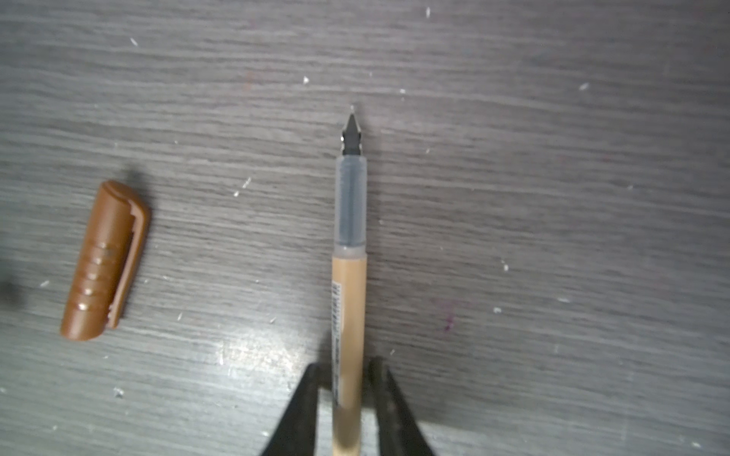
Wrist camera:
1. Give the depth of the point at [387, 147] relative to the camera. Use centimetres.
It's about 8.8 cm away.
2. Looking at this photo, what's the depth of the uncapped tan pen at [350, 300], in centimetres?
Roughly 8.3 cm from the viewpoint.
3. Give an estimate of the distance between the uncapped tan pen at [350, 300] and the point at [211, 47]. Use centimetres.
About 9.6 cm.
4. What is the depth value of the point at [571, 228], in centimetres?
8.4 cm, roughly.
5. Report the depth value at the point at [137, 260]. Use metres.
Close to 0.100 m.
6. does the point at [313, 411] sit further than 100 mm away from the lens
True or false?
False.
